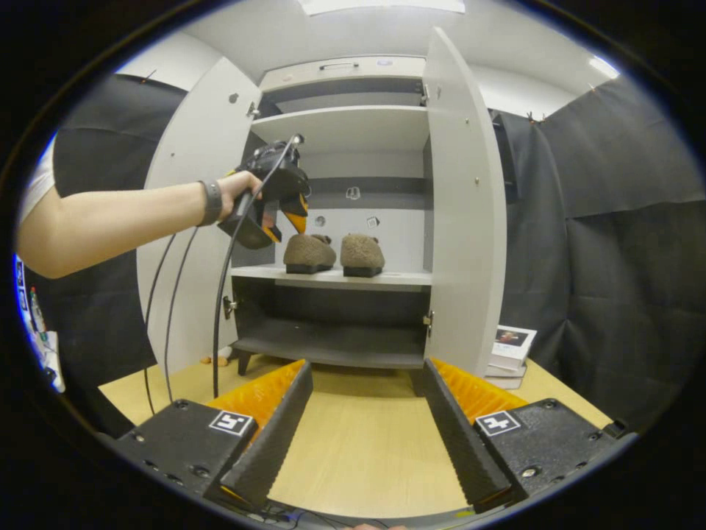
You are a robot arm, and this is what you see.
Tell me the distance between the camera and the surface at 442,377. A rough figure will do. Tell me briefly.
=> 11 cm or so.
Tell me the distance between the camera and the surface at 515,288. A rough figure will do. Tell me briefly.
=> 91 cm or so.
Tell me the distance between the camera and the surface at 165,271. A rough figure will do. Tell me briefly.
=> 32 cm or so.
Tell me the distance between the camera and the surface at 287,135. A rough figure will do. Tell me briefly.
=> 57 cm or so.
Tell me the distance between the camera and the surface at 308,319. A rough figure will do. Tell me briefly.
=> 71 cm or so.
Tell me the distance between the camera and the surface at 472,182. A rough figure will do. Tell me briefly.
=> 23 cm or so.
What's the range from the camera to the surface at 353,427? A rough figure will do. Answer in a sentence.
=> The depth is 35 cm.
